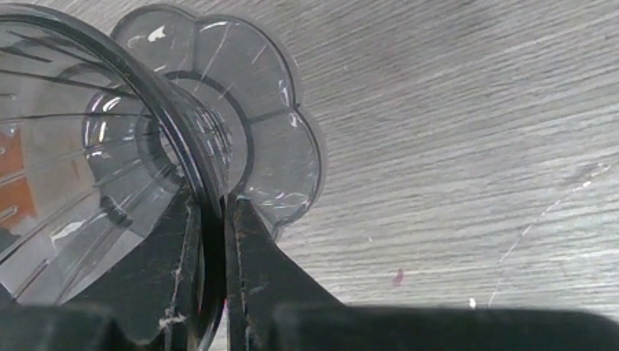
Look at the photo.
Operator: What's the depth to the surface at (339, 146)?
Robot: Around 30 centimeters.
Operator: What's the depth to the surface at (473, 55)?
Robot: Around 25 centimeters.
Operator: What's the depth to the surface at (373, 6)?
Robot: Around 27 centimeters.
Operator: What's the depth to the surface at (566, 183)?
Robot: Around 25 centimeters.
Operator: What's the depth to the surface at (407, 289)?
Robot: Around 30 centimeters.
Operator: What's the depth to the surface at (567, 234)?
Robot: Around 26 centimeters.
